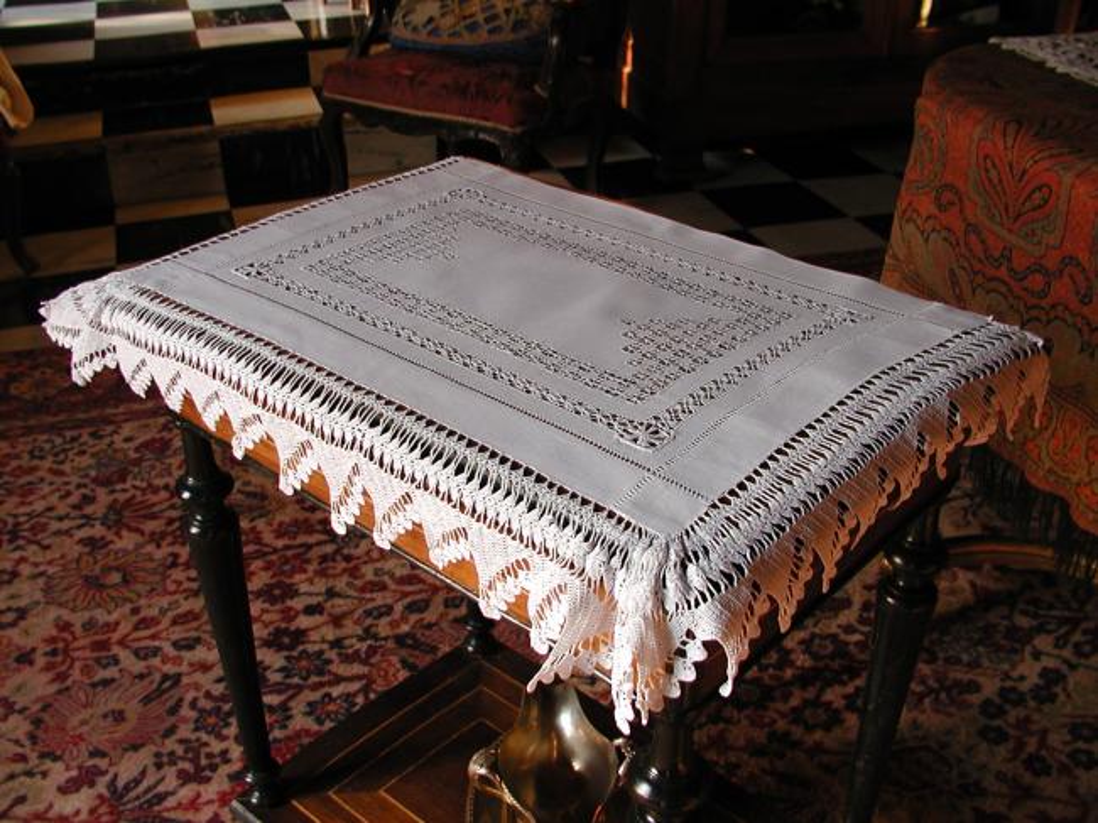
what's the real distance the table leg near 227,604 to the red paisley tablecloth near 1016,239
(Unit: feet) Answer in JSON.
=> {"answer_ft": 3.4}
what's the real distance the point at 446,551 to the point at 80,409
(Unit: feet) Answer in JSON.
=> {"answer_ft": 5.4}
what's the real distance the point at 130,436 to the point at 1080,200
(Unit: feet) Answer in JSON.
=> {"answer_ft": 5.1}
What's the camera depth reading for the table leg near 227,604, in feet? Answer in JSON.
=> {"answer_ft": 6.2}
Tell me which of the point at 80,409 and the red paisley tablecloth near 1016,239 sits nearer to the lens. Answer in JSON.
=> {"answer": "red paisley tablecloth near 1016,239"}
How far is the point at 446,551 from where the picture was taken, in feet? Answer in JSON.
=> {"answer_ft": 4.9}
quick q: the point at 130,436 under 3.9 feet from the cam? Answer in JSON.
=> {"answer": false}
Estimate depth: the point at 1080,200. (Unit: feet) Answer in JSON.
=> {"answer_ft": 6.9}
